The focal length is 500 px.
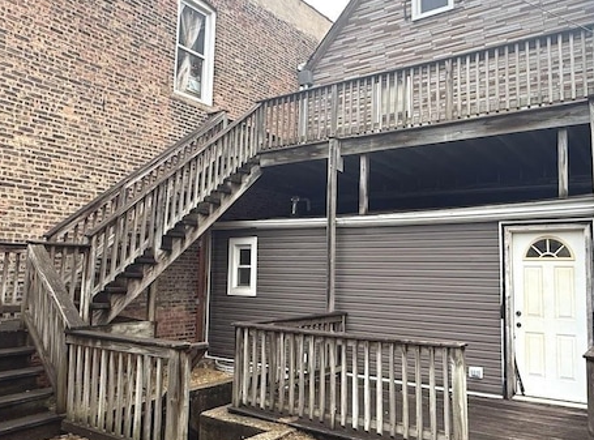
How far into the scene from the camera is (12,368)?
17.2 feet

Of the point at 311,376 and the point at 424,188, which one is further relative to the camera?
the point at 424,188

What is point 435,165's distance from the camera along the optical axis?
933cm

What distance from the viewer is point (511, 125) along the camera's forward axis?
283 inches

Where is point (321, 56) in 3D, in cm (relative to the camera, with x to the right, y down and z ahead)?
(59, -401, 1244)

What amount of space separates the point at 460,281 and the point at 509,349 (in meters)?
1.07

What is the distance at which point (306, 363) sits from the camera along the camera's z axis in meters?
6.14

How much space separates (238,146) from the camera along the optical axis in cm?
873

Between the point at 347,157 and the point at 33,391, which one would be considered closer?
the point at 33,391

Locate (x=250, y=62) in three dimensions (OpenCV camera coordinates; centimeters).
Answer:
(-110, -364, 1155)

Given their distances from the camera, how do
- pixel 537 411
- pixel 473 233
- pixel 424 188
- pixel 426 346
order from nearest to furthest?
pixel 426 346, pixel 537 411, pixel 473 233, pixel 424 188

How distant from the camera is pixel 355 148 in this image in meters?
8.39

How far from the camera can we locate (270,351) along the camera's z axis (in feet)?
18.7

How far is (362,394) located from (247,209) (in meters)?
5.28

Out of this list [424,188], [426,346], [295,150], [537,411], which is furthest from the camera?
[424,188]

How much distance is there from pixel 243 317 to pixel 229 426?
3894 millimetres

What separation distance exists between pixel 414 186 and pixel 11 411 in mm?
8373

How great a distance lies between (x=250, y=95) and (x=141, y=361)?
824cm

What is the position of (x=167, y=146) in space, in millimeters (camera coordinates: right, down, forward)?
(-2422, -1366, 9219)

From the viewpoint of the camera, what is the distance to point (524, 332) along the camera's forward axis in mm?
6874

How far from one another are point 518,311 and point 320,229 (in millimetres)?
3199

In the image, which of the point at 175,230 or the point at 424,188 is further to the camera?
the point at 424,188

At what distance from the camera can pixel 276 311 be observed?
8.89 meters
